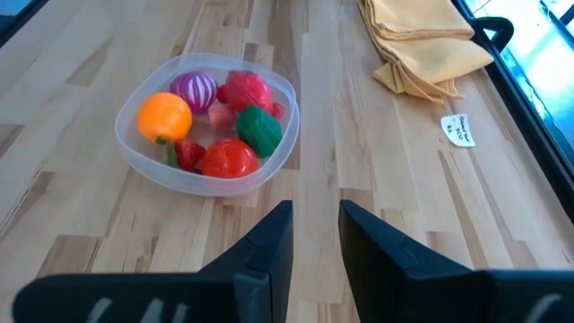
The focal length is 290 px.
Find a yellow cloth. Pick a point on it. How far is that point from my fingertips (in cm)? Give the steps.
Where the fingertips would meet: pixel (319, 213), depth ≈ 10.9 cm
Yellow cloth: pixel (421, 35), depth ≈ 50.5 cm
Forward = object depth - fingertip depth = 50.5 - 10.9 = 39.6 cm
Right of the fingertips ≈ 21.8 cm
Down from the fingertips ≈ -24.3 cm
Straight-line distance = √(forward² + right² + down²) = √(39.6² + 21.8² + (-24.3)²) = 51.3 cm
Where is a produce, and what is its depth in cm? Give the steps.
Pixel: (164, 113)
Edge pixels: (164, 92), (164, 139)
Size in pixels = 139 - 92 = 47 px
True size ≈ 4.8 cm
Distance = focal length · true size / size in pixels = 290 · 4.8 / 47 = 29.6 cm
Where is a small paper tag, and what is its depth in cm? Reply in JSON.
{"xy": [453, 122], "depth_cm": 40.6}
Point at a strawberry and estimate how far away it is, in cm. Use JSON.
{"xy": [190, 151], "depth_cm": 29.1}
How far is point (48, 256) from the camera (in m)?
0.25
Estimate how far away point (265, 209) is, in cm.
29.7
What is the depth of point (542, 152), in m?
0.39
